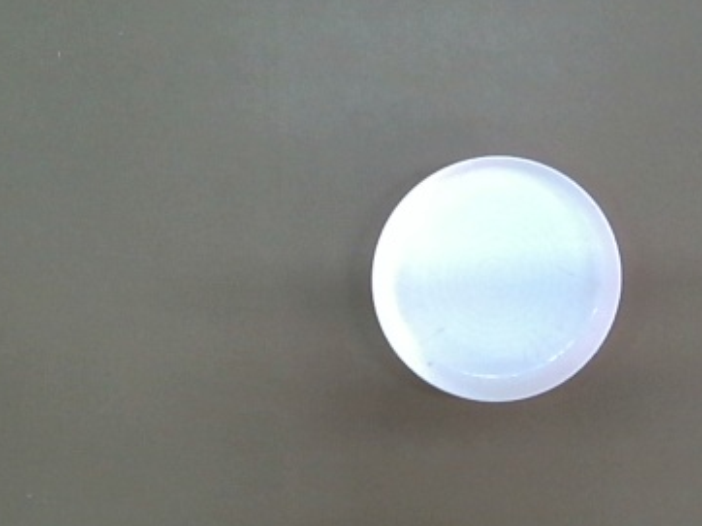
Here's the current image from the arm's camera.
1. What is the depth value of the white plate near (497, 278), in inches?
22.4
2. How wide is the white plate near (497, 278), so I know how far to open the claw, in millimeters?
185
